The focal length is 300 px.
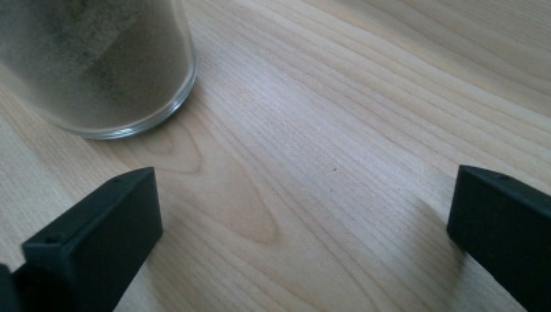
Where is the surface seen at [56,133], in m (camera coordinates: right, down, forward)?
(-0.083, -0.009, 0.111)

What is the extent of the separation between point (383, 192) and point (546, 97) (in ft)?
0.276

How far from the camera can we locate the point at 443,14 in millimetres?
143

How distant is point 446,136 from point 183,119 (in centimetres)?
10.0

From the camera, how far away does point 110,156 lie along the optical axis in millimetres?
107

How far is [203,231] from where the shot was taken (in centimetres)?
9.6

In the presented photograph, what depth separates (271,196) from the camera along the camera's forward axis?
101 mm

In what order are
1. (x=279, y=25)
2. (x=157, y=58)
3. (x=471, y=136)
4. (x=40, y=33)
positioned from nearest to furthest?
(x=40, y=33), (x=157, y=58), (x=471, y=136), (x=279, y=25)

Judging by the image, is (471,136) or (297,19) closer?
(471,136)

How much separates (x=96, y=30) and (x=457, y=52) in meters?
0.140

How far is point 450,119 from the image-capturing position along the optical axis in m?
0.116

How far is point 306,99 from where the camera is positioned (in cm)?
11.9

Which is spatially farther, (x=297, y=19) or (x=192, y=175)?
(x=297, y=19)

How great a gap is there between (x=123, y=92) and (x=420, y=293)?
4.27 inches

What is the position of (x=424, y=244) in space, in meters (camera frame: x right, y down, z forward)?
(0.048, 0.028, 0.095)

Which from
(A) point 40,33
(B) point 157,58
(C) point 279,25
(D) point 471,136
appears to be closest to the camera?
(A) point 40,33

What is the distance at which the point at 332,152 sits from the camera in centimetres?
10.9

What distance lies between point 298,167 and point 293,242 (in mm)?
26

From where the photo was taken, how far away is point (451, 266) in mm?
92

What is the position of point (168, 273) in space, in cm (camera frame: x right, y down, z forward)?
(-3.2, 3.6, 9.0)

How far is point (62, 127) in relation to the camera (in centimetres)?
10.1

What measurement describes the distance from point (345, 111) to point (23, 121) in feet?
0.408

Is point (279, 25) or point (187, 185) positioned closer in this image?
point (187, 185)
